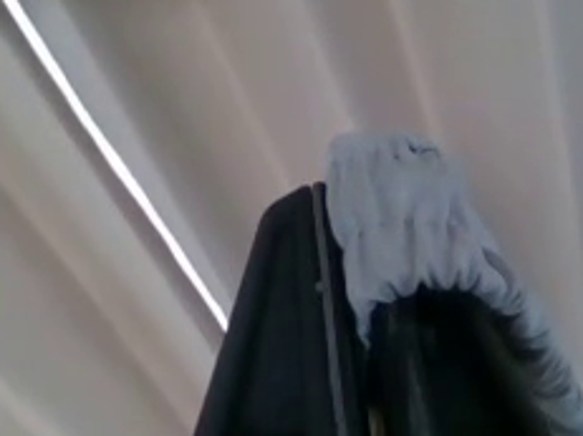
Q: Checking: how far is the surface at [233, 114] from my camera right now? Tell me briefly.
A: From the viewpoint of this photo, the surface at [233, 114] is 73.0 cm away.
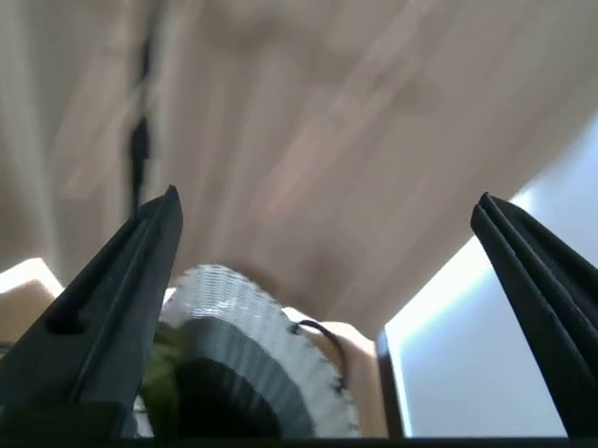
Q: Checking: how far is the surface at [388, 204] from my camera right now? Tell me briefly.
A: From the viewpoint of this photo, the surface at [388, 204] is 104.2 cm away.
